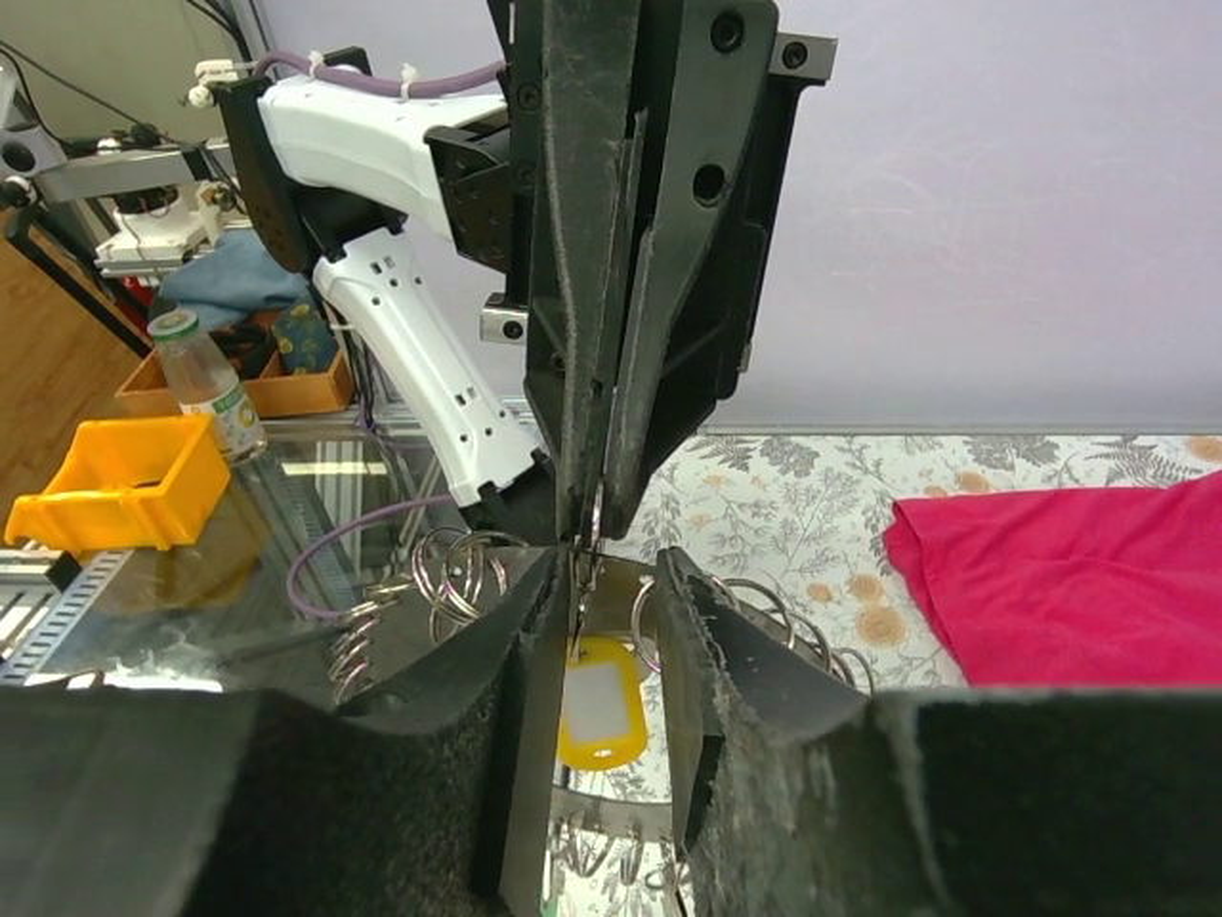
Tell me the actual length of the bottle at (205,386). (in cm)
=> 16.7
For the bottle at (205,386), is its width over 3.1 cm? Return a boolean.
=> true
